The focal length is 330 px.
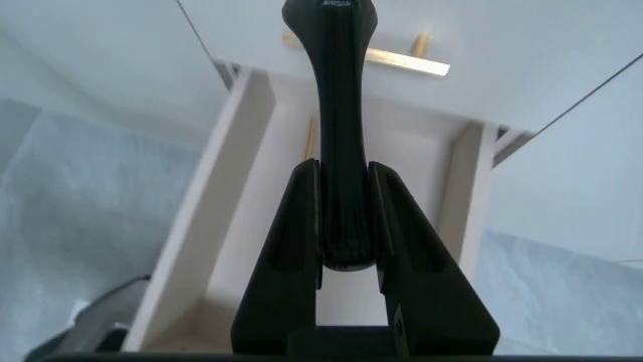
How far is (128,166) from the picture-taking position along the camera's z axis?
3.466 ft

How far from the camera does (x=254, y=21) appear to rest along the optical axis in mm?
321

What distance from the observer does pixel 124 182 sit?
1037 millimetres

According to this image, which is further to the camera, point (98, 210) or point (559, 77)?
point (98, 210)

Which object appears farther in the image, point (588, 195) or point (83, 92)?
point (83, 92)

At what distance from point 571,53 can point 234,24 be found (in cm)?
30.7

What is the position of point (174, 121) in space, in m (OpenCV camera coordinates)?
(-0.308, -0.126, 0.691)

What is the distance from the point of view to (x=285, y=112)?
23.40 inches

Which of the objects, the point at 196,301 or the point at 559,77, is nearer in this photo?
the point at 559,77

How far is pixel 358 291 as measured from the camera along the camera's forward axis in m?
0.508

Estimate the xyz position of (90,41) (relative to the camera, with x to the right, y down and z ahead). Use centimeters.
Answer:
(-31.7, -19.3, 44.8)

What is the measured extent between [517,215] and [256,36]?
0.669 meters

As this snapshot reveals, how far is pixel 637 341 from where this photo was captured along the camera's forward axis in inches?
31.54

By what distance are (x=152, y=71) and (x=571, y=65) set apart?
1.695 feet

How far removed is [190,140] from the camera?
814mm

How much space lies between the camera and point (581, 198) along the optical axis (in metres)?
0.541

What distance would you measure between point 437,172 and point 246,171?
12.70 inches
